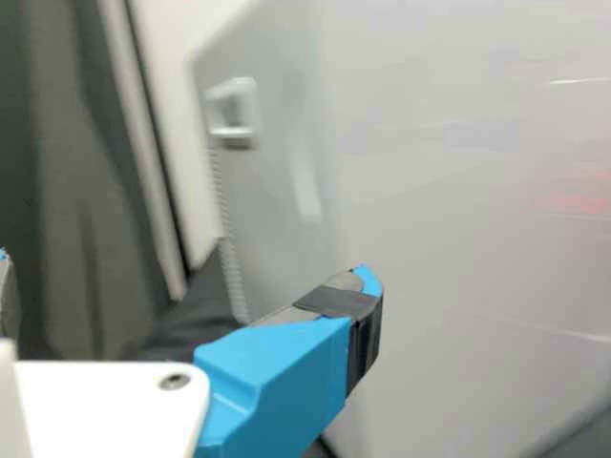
How far apart, point to point, are the spot at pixel x=167, y=33 and the spot at pixel x=166, y=28 (inches)? Leave out the unit.
Answer:
0.4
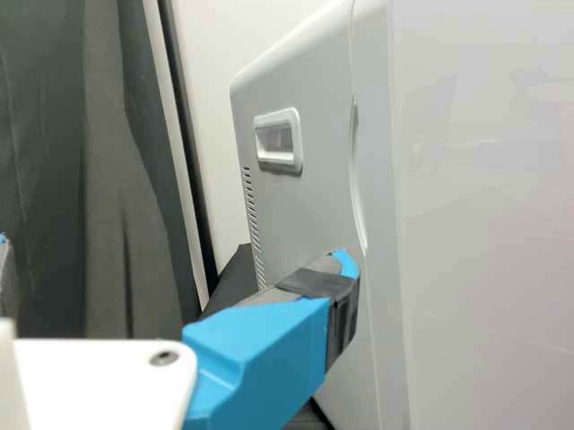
How far apart, point to point, are the spot at pixel x=68, y=95 and the spot at pixel x=43, y=20 (inches)? Leave out the unit.
Answer:
5.1
